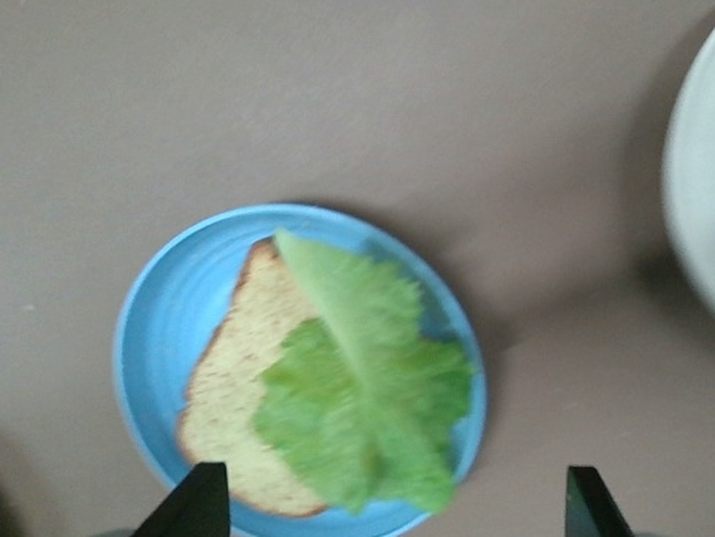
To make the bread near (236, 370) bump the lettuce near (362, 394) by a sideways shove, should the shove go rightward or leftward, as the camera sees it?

Rightward.

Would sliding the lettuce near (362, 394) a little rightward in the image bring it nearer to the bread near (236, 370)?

No.

